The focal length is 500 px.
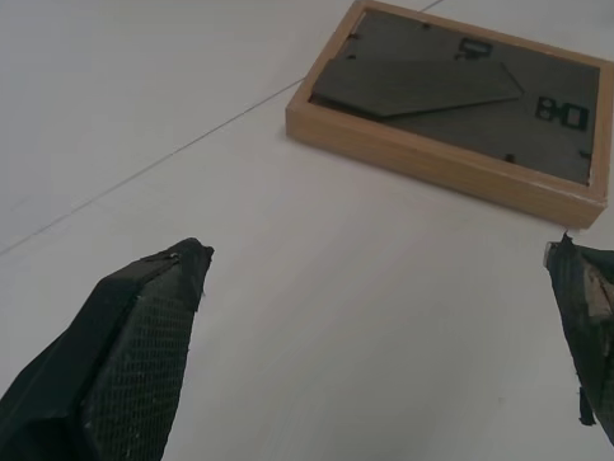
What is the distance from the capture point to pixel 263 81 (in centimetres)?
28.6

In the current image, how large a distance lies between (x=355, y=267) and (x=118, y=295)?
0.508 ft

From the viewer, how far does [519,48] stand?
0.27 metres

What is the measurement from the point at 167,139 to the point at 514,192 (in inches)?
6.91

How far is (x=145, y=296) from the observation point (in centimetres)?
7.6

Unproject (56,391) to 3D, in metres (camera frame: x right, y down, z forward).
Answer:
(-0.030, 0.019, 0.061)

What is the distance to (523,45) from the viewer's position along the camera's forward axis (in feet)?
0.90

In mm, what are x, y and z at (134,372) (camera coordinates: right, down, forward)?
(-24, 20, 72)

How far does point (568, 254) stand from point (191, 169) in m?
0.20

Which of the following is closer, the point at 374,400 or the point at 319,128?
the point at 374,400

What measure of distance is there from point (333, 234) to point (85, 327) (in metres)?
0.17

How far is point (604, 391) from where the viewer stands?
7.9 centimetres

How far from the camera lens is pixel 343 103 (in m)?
0.25

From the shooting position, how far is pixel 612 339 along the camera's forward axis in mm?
77

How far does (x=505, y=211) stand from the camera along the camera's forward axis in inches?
9.32

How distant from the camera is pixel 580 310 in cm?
8.4

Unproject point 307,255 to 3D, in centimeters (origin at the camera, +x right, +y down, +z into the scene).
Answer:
(0.0, 1.1, 22.5)

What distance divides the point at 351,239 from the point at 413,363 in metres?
0.07

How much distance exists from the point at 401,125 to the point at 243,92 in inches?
3.74

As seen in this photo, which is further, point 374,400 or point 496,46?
point 496,46
